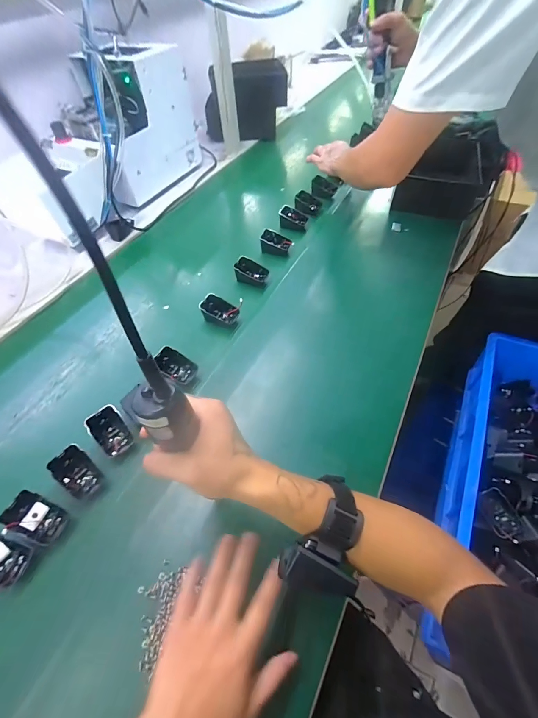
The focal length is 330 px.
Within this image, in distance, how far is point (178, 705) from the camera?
0.847 ft

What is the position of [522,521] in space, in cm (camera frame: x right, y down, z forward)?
(40.6, 26.1, 52.7)

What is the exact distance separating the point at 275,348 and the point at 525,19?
1.761 feet

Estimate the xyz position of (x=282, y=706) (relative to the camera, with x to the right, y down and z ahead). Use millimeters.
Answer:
(13, 324, 307)

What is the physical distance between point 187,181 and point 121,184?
205mm

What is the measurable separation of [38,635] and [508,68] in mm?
1103

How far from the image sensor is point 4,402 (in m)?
0.585

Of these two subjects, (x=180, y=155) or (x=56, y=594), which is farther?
(x=180, y=155)

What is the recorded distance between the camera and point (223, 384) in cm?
54.1

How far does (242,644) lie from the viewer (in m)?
0.288

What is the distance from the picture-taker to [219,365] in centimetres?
56.8

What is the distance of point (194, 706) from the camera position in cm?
25.9

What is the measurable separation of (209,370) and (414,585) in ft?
1.298

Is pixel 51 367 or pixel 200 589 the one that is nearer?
pixel 200 589

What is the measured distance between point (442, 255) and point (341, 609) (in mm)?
667

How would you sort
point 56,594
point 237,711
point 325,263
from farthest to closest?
point 325,263
point 56,594
point 237,711

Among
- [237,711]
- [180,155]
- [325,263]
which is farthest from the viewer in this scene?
[180,155]

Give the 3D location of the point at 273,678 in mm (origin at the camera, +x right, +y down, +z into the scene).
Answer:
(4, 287, 295)

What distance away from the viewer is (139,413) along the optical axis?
0.809 ft

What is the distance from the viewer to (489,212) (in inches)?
44.58

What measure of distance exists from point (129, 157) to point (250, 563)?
2.899 ft

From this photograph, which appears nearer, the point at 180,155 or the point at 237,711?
the point at 237,711

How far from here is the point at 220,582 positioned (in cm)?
31.7
